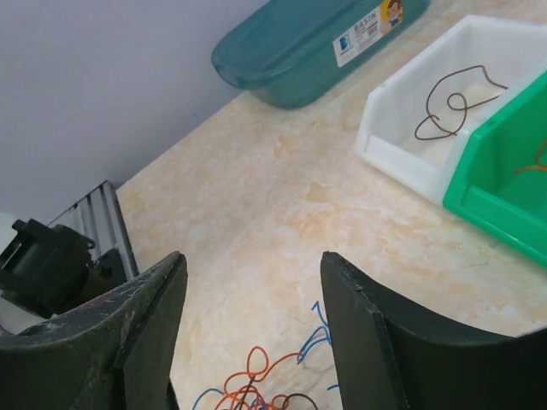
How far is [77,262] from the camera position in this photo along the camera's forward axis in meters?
0.390

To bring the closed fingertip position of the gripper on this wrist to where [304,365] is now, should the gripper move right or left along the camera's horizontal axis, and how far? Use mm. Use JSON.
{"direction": "right", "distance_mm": 34}

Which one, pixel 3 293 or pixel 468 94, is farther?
pixel 468 94

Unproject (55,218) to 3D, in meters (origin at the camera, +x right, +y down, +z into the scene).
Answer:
(-0.415, 0.025, 0.688)

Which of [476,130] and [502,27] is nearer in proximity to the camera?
[476,130]

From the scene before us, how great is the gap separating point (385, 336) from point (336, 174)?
0.374m

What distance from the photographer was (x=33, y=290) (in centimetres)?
35.3

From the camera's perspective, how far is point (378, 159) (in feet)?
1.252

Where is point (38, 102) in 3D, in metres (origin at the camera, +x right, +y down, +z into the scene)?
(-0.378, -0.165, 0.580)

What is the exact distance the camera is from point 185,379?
35.7 cm

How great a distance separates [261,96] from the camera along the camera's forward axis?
0.561 meters

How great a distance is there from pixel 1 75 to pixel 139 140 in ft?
0.746

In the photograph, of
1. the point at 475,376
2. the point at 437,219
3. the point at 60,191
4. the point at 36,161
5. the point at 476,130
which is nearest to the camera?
the point at 475,376

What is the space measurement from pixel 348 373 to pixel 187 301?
341mm

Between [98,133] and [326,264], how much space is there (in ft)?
2.052

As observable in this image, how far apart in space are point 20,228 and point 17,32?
0.343 meters

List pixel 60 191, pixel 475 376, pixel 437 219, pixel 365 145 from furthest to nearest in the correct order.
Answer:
1. pixel 60 191
2. pixel 365 145
3. pixel 437 219
4. pixel 475 376

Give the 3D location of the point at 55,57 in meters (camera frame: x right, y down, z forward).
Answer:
(-0.339, -0.229, 0.561)

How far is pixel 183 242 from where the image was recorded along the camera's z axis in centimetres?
48.9

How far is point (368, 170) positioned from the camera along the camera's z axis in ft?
1.393

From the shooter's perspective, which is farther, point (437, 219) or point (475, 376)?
point (437, 219)

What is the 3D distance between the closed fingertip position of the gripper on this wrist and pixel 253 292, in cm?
25.1

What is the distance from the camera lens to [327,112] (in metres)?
0.528

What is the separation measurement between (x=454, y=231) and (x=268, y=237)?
19.3 cm

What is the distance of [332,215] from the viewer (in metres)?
0.406

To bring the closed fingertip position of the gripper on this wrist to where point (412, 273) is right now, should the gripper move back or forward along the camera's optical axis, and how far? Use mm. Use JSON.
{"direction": "forward", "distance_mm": 178}

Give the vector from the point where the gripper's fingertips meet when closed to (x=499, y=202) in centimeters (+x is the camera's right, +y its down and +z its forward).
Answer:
(17.9, -2.3, 13.4)
